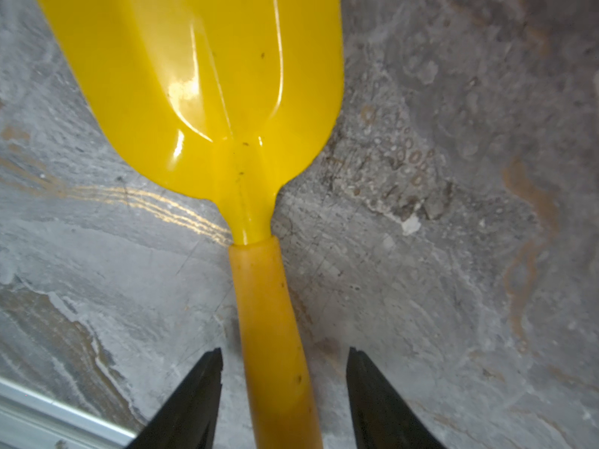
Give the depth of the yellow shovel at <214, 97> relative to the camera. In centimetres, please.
about 7 cm
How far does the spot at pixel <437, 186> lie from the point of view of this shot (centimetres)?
about 9 cm
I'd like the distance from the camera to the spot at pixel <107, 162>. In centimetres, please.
about 9 cm
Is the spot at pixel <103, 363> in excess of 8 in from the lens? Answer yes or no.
no
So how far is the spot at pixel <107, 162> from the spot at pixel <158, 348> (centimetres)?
about 7 cm
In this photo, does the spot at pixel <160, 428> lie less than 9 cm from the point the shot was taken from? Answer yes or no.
yes
